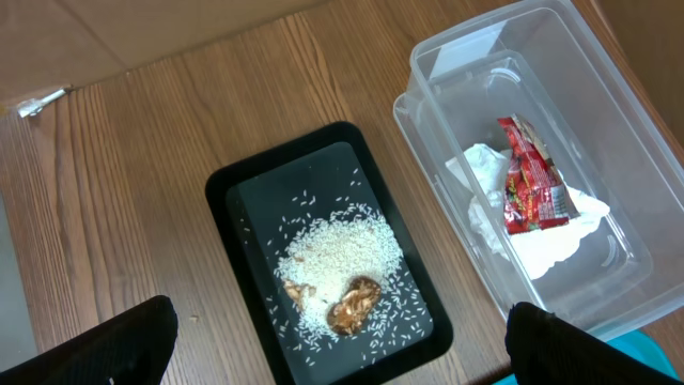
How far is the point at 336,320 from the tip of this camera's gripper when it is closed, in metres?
0.306

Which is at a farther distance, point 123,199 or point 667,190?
point 123,199

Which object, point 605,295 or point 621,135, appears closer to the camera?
point 621,135

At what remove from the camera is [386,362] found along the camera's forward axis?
381 millimetres

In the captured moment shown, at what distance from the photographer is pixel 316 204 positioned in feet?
1.356

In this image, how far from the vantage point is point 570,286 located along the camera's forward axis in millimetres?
403

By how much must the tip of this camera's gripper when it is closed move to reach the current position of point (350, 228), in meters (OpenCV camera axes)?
(0.008, 0.006, 0.313)

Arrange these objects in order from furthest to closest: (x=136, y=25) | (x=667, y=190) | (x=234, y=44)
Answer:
(x=234, y=44)
(x=136, y=25)
(x=667, y=190)

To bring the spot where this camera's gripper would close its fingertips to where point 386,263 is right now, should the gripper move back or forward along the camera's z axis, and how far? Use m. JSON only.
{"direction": "forward", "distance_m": 0.306}

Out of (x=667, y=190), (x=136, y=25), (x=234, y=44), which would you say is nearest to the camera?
(x=667, y=190)

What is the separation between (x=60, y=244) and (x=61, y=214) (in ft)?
0.116

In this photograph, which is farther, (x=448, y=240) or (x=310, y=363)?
(x=448, y=240)

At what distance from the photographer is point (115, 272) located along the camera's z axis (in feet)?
1.297

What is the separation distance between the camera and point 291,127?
0.434m

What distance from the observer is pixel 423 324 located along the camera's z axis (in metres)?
0.390

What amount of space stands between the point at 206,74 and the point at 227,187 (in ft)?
0.509

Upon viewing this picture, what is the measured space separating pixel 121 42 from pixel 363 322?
0.424m

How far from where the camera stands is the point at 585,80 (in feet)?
1.236

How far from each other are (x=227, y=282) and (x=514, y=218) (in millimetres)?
325

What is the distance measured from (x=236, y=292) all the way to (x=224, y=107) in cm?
22.7

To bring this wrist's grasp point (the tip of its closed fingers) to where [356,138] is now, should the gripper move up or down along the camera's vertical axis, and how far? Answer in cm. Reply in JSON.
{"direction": "up", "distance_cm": 10.1}

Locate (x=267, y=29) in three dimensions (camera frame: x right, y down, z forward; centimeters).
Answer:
(-10.1, -22.0, 46.2)

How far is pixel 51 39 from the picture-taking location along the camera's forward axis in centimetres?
35.9

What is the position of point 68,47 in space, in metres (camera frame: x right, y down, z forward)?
(-0.301, -0.161, 0.377)

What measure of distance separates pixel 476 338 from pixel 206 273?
31.4 centimetres

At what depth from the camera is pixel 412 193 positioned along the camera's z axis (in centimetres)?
42.1

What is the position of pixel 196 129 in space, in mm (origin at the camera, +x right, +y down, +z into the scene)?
(-184, -80, 431)
